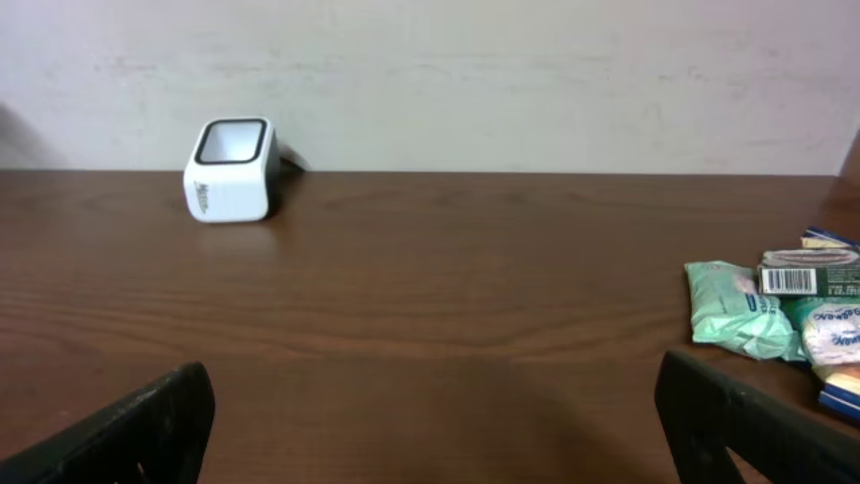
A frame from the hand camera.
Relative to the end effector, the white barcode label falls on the right.
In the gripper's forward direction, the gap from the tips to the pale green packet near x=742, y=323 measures 0.190 metres.
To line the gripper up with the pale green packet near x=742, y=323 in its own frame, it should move 0.228 metres right and 0.114 metres down.
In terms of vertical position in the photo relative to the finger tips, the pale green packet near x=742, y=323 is further up.
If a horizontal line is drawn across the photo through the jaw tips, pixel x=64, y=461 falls below it.
